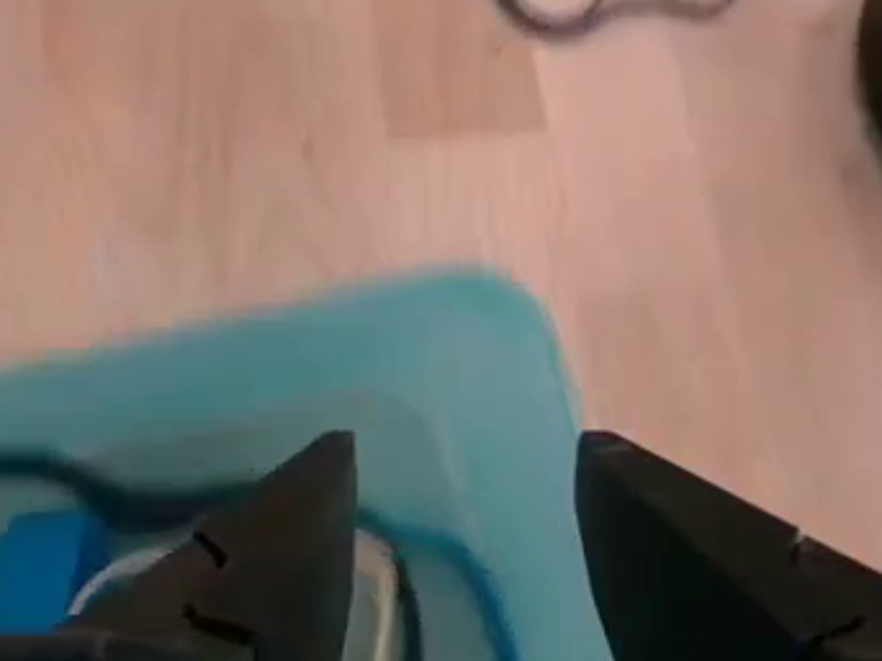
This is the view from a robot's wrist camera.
How far in front of the end effector tip, along its axis, is the translucent teal plastic bin located at x=415, y=363? 10.7 centimetres more.
How far across, left or right, is the translucent teal plastic bin located at x=415, y=363 from the jaws? Roughly 0.3 centimetres to the left.
